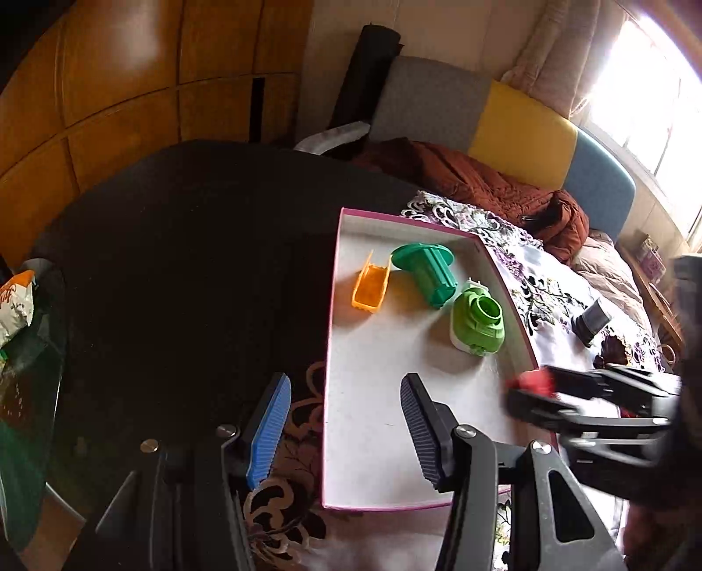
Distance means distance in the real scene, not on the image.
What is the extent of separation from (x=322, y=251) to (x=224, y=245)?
114 mm

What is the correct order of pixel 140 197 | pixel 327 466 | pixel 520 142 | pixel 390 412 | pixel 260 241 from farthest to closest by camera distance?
pixel 520 142
pixel 140 197
pixel 260 241
pixel 390 412
pixel 327 466

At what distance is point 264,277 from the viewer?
0.26 m

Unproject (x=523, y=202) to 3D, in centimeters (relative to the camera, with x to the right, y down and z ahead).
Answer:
(50.5, -29.4, 60.1)

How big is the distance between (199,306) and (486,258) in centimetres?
32.6

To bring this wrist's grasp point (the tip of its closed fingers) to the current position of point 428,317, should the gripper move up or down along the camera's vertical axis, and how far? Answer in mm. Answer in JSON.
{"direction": "up", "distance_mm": 24}

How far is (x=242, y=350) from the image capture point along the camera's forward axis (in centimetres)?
20.5

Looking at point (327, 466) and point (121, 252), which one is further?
point (121, 252)

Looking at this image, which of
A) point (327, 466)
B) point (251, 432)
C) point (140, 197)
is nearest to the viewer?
point (251, 432)

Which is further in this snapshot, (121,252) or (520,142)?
(520,142)

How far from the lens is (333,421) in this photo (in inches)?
6.92

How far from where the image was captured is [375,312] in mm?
246

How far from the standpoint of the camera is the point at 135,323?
0.20 m

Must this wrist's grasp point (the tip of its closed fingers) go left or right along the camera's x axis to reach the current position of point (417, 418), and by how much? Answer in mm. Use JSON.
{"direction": "right", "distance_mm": 26}

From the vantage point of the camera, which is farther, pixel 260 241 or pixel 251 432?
pixel 260 241

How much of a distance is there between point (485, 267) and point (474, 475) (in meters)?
0.30

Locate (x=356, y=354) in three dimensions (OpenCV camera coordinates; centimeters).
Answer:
(0.9, 3.9, 21.5)

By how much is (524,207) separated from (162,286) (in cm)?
81.0

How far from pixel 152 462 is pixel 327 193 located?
403 millimetres

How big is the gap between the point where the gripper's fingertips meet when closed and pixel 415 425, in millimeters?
49

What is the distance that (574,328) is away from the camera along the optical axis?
289 mm

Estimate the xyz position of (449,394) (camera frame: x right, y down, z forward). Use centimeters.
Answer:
(8.5, 7.2, 20.1)

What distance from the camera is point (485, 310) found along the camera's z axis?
0.743ft

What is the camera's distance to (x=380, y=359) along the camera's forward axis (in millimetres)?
214

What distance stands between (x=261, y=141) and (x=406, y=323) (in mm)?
1147

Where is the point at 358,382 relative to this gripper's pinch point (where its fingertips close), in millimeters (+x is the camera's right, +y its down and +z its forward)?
(10, 23, 68)

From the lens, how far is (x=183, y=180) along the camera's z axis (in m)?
0.38
